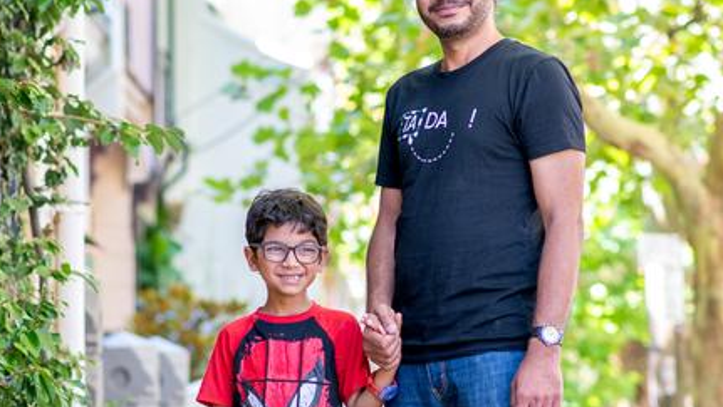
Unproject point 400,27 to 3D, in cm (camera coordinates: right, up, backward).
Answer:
(27, 123, -1442)

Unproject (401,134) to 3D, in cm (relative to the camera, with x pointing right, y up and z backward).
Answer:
(10, 17, -520)

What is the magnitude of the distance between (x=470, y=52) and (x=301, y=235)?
0.69 metres

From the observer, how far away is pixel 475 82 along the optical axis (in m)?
5.09

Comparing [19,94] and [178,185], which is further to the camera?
[178,185]

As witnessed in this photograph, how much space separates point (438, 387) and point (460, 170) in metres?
0.53

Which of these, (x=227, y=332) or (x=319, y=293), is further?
(x=319, y=293)

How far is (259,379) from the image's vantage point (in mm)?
5420

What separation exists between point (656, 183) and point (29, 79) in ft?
36.5

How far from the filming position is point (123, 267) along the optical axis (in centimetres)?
1882

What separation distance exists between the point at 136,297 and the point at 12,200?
12.5 m

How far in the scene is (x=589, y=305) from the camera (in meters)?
26.6

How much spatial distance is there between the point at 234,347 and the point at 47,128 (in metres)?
1.80

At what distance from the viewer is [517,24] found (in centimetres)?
1373

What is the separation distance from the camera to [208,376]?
5478mm

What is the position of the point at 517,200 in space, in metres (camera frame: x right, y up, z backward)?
(0.38, 0.01, -5.00)

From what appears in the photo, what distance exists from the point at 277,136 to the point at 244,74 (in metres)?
0.69

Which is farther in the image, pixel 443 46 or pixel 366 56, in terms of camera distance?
pixel 366 56

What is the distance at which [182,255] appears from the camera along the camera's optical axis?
24.8m

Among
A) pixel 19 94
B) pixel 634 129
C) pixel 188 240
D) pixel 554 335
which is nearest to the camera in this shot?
pixel 554 335

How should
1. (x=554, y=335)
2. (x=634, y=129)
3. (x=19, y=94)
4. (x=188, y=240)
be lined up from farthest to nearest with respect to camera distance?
(x=188, y=240) → (x=634, y=129) → (x=19, y=94) → (x=554, y=335)

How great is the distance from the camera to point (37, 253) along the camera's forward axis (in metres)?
7.20

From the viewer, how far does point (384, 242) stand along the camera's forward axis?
17.4 feet
